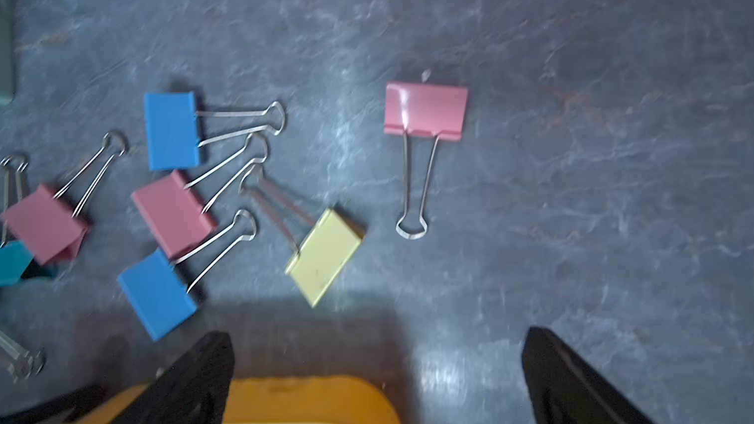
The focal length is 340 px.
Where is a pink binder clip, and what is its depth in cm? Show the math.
Position in the image: (423, 109)
Edges: (414, 238), (427, 84)
Size in the image = √((427 − 414)² + (238 − 84)²) = 155 px
Real size ≈ 9.7 cm
Depth = focal length × real size / size in the image = 340 × 9.7 / 155 = 21.3 cm
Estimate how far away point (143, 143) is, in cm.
26.2
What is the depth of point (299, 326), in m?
0.24
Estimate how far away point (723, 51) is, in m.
0.20
